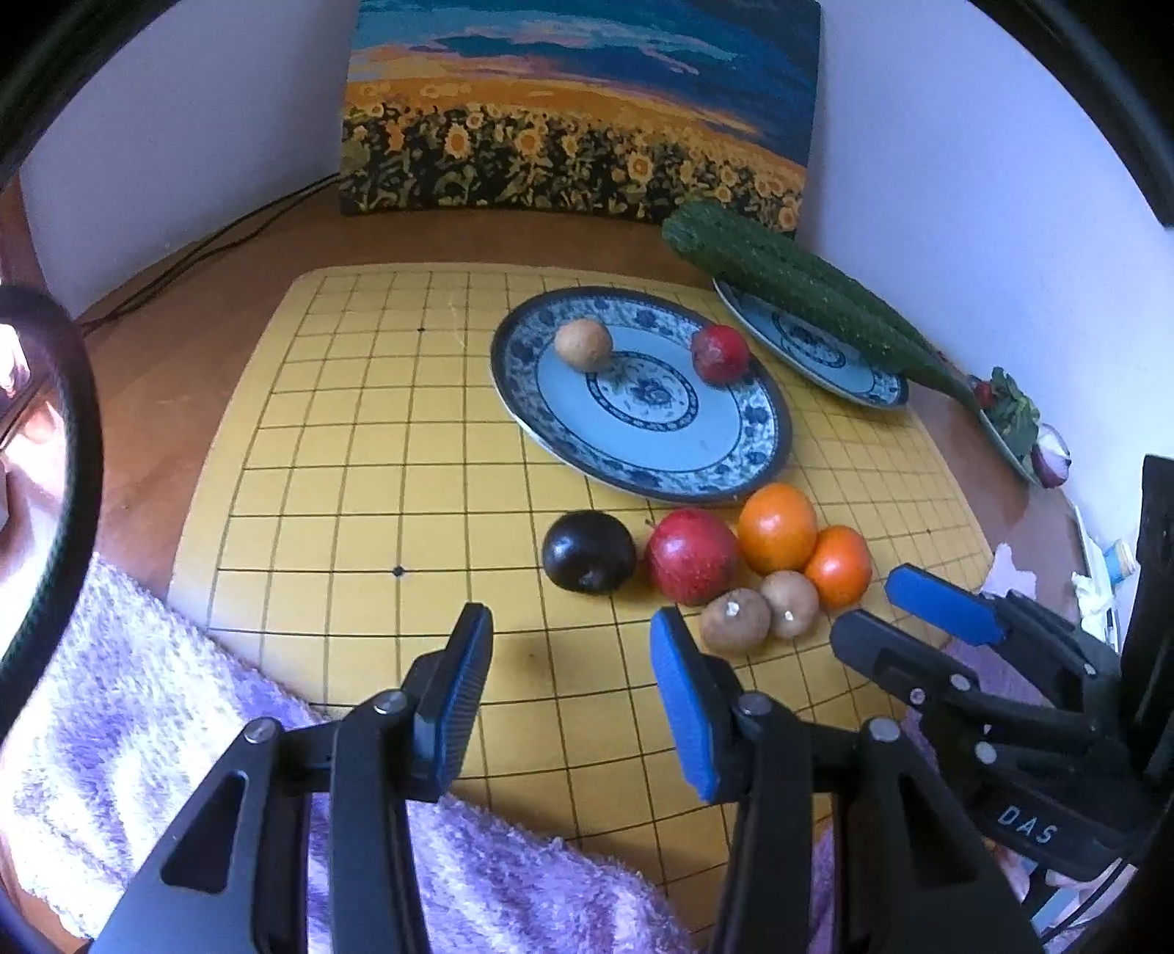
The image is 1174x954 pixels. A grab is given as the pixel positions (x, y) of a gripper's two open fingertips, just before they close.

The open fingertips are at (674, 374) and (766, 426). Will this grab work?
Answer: No

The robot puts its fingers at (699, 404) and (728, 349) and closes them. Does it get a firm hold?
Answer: Yes

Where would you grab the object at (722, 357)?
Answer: [[667, 345], [752, 396]]

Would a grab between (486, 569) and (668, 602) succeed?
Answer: No

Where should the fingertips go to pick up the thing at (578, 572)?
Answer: [[572, 638], [585, 501]]

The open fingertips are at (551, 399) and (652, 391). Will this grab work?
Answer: No

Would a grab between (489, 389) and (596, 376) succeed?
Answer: No

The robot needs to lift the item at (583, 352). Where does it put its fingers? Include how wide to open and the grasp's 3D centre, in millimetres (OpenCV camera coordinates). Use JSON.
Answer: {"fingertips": [[532, 360], [627, 354]], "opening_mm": 49, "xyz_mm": [7, -68, 204]}

